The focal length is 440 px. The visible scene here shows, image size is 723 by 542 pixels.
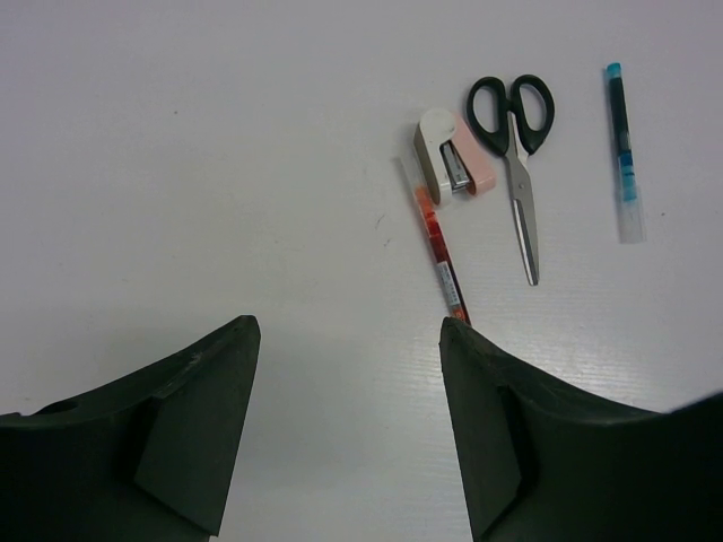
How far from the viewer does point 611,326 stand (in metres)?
0.297

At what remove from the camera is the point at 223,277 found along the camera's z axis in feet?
0.981

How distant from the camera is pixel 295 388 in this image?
285 mm

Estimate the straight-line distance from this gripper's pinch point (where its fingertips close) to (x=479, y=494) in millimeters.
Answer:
67

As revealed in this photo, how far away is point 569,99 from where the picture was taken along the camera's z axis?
0.332m

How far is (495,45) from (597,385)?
261 millimetres

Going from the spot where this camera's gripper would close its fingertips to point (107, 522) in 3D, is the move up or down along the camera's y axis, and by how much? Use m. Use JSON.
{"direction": "down", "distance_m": 0.022}

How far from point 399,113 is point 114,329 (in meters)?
0.249

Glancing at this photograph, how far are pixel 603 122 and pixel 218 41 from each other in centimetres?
29.9

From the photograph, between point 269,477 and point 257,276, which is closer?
point 269,477

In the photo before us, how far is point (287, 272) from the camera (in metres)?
0.301

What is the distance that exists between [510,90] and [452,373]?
275 mm

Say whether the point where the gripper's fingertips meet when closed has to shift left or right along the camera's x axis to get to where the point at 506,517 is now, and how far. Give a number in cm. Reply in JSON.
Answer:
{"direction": "right", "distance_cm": 3.3}

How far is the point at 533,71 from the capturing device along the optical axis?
0.336m

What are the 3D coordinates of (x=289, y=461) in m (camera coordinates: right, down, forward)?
(-0.047, 0.116, 0.275)

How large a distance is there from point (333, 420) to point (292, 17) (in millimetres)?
302

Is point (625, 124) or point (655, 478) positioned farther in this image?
point (625, 124)

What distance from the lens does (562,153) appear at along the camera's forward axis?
0.323 m

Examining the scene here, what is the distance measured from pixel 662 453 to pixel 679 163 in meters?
0.359

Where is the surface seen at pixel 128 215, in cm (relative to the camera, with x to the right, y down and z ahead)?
(-16.5, -4.3, 30.7)

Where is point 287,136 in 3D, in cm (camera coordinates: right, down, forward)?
(-5.6, -10.3, 32.1)

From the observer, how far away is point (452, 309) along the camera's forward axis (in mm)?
296

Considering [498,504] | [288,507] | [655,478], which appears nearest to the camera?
[655,478]

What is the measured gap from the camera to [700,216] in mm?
314

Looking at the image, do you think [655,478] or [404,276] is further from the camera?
[404,276]

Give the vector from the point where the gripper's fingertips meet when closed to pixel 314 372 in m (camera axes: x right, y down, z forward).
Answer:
(-0.027, 0.046, 0.138)

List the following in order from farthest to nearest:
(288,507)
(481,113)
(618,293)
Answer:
(481,113) → (618,293) → (288,507)
